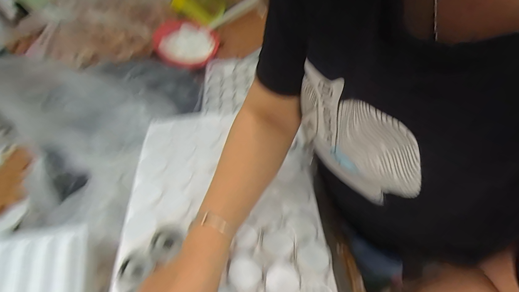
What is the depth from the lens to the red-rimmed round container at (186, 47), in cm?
101.8
